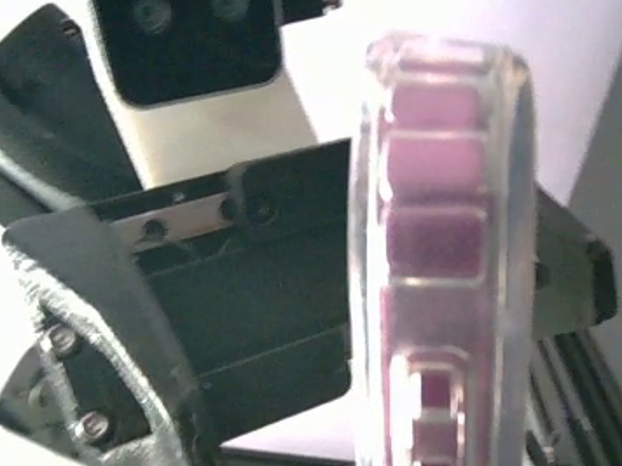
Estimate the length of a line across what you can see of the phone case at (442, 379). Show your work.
Actual size: about 1.4 cm
Endpoints: (353, 379), (526, 379)
Size in the image = 526 - 353 = 173 px
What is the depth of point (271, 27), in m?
0.168
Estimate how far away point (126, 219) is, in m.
0.165
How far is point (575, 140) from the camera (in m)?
0.595
